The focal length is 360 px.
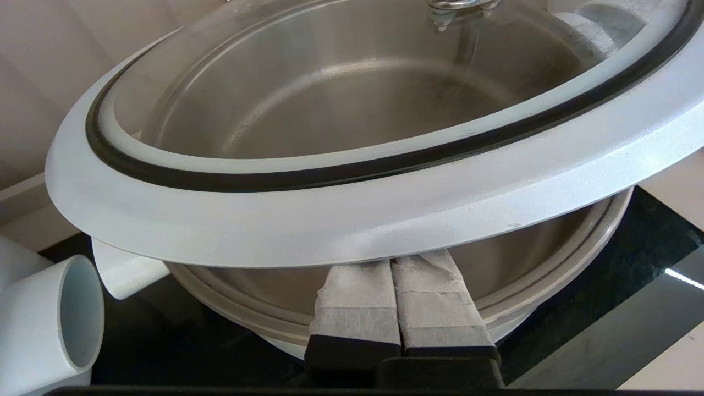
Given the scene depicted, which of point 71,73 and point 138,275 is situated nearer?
point 138,275

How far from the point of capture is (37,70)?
1.119 ft

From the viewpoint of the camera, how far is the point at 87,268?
23.7 centimetres

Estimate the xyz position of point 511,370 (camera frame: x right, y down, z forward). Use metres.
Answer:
(0.109, 0.115, 0.242)

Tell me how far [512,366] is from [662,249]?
16.3 cm

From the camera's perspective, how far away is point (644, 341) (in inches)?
9.77

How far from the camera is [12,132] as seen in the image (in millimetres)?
364

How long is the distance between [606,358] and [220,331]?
282 mm

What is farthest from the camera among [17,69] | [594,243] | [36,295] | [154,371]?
[17,69]

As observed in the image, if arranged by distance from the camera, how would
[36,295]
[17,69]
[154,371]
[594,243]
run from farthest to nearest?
[17,69], [154,371], [36,295], [594,243]

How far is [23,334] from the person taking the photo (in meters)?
0.196

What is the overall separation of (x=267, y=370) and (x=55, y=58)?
35.6cm

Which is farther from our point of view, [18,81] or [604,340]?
[18,81]

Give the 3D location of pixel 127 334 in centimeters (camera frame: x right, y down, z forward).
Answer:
(-18.2, 10.6, 28.6)

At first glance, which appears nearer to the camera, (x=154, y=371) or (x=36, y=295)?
(x=36, y=295)

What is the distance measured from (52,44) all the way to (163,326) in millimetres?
286

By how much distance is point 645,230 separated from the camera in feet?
0.962

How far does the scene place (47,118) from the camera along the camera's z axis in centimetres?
37.0

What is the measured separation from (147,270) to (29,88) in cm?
27.3

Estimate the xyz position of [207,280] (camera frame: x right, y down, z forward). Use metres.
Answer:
(-0.069, 0.037, 0.168)

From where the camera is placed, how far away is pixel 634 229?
0.294 metres

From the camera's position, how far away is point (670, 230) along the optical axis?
29.0 centimetres

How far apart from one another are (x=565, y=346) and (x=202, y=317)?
27.5 centimetres
